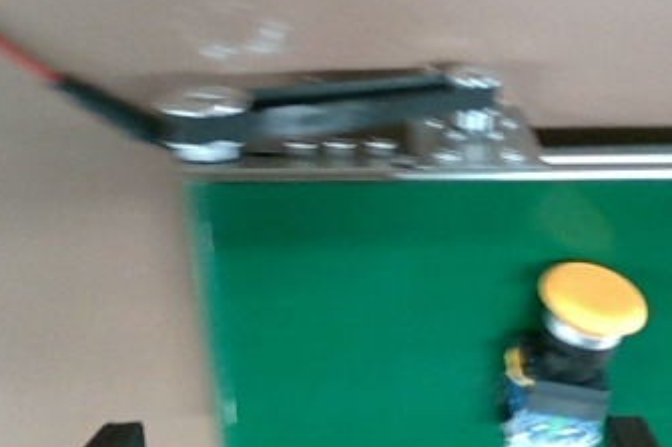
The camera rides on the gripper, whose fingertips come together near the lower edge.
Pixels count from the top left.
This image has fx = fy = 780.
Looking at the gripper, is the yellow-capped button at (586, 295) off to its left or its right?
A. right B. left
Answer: A
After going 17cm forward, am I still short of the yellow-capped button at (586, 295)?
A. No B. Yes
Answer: A
